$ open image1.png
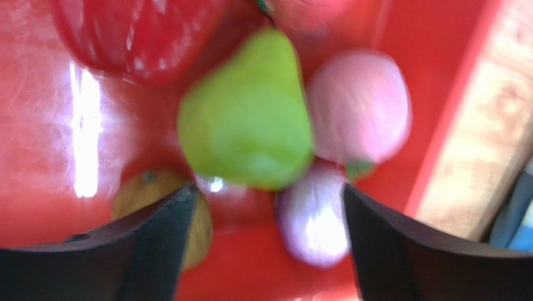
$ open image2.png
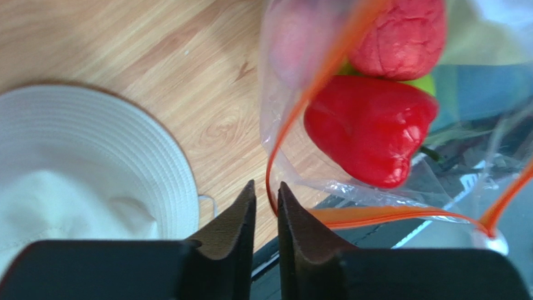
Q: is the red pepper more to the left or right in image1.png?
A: left
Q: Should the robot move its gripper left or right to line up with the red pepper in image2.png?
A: right
